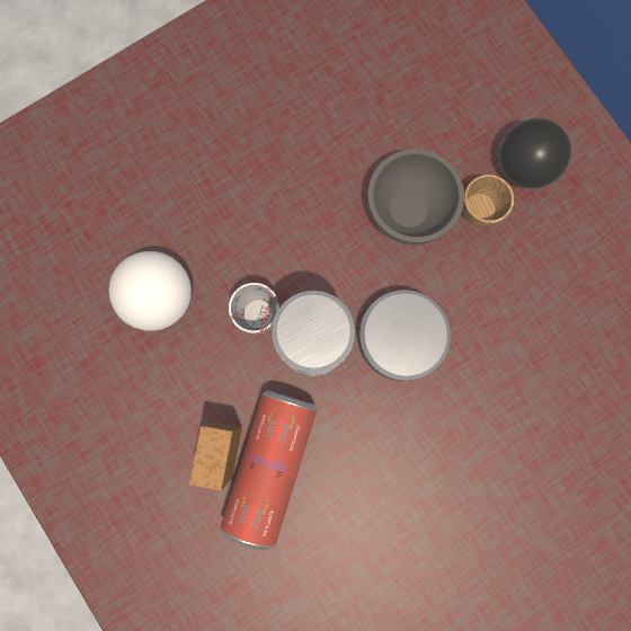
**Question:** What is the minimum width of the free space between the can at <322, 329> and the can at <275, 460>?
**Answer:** 0.024 metres

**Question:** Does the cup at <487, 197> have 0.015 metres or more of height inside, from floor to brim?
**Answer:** yes

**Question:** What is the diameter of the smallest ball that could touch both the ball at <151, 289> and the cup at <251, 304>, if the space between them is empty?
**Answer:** 0.039 metres

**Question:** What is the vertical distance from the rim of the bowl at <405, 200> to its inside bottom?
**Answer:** 0.043 metres

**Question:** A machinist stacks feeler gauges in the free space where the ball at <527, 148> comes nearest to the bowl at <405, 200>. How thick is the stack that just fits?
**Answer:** 0.049 metres

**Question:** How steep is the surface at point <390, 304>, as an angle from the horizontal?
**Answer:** 1 deg

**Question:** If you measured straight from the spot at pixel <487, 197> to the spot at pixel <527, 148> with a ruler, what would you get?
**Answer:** 0.069 metres

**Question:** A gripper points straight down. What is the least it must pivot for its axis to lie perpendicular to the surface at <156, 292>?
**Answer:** 24 deg

